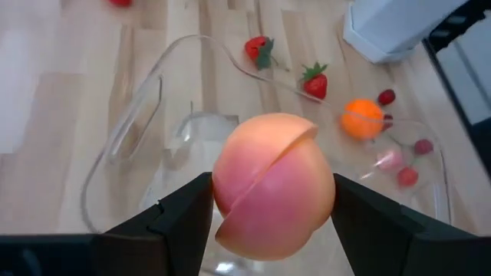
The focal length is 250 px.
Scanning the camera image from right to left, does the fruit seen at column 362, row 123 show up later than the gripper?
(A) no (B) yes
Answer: (A)
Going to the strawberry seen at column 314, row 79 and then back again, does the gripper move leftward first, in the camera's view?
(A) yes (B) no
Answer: (B)
